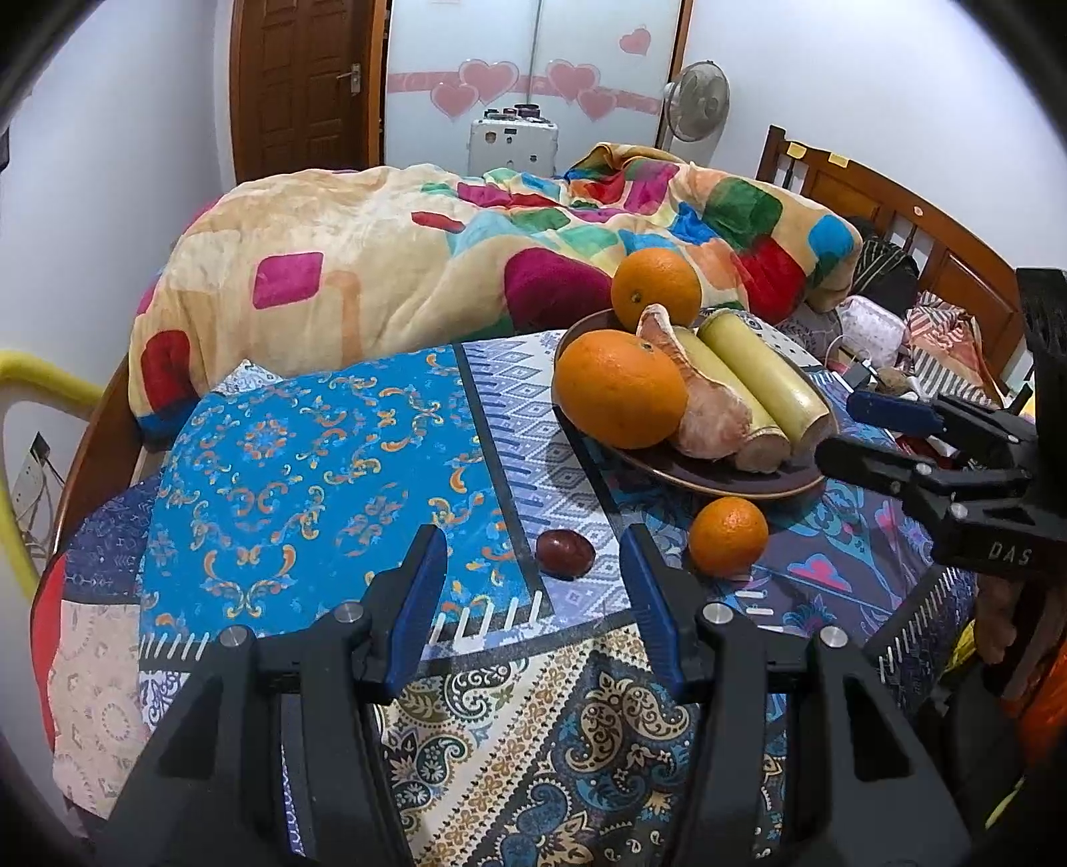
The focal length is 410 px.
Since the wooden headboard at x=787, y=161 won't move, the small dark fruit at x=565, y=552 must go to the right in the image to meet it.
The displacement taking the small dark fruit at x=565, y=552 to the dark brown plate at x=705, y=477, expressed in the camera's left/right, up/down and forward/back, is 73 millimeters to the right, 27 millimeters up and 28 millimeters forward.
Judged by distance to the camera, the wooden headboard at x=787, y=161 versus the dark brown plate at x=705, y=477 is farther.
